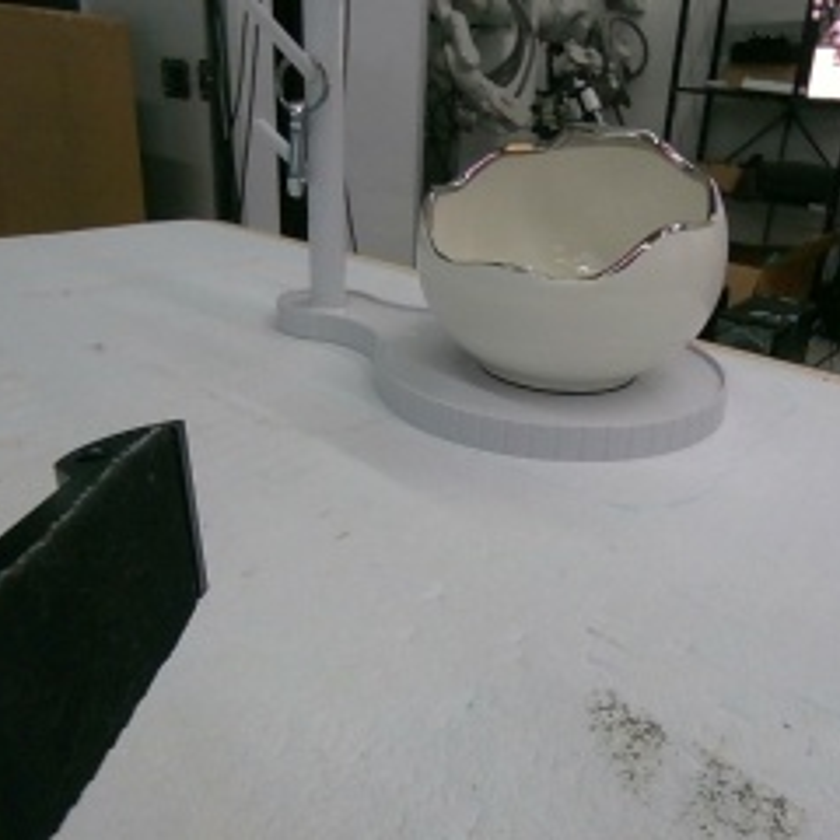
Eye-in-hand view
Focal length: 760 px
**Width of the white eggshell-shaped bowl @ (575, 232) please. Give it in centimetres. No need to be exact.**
13 cm.

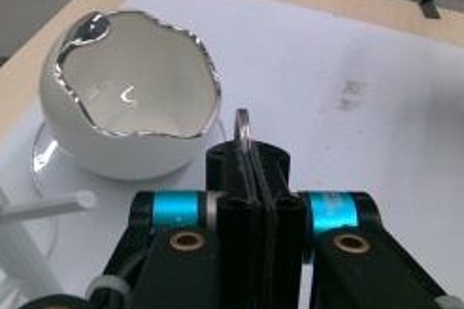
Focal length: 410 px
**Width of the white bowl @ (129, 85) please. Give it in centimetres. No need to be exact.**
13 cm.

